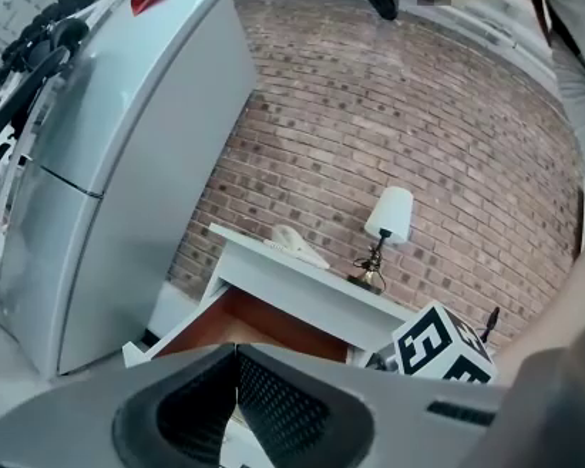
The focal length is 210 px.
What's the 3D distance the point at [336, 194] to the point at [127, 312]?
39.9 in
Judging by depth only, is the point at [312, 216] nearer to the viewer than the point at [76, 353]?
no
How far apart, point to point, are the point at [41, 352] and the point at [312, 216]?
44.0 in
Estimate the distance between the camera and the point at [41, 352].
12.2 in
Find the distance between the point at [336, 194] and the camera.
37.2 in
